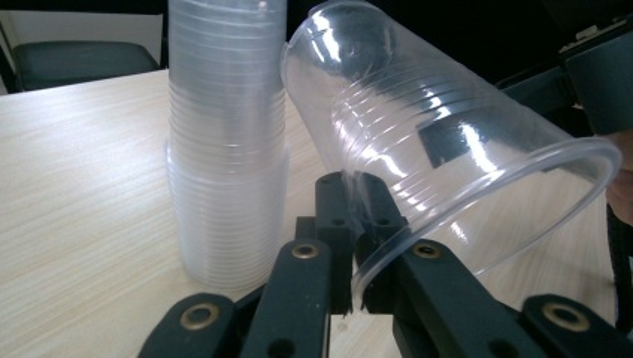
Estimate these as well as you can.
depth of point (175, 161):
165 millimeters
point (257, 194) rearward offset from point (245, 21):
46 millimeters
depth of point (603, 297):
263 millimeters
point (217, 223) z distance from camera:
182 millimeters
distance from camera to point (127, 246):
232 millimeters
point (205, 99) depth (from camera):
145 millimeters
